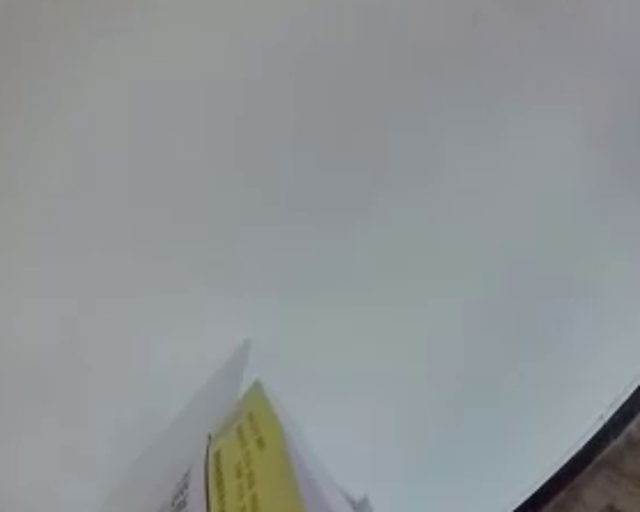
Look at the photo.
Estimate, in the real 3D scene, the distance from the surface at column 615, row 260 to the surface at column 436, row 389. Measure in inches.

Somewhere around 16.1in.

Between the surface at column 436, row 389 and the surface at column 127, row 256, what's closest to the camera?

The surface at column 127, row 256 is closest.

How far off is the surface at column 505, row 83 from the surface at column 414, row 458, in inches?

Somewhere around 24.2in.

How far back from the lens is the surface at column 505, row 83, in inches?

About 18.8in from the camera.

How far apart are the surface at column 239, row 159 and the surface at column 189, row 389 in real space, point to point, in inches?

Estimated: 12.7in.

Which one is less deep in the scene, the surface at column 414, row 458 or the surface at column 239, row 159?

That's the surface at column 239, row 159.

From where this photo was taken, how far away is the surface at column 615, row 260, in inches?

Approximately 20.8in.

